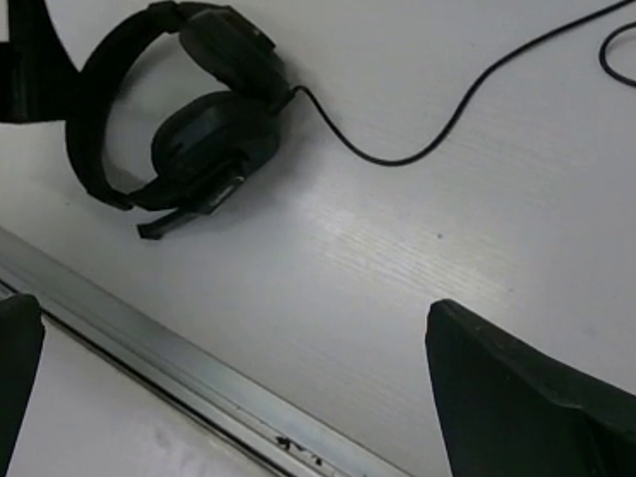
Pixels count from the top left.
Measured along the approach axis, the fingertips are short of the headphones at (220,136) by 23.7 centimetres.
Laterally, the headphones at (220,136) lies away from the gripper tips by 1.9 centimetres to the left.
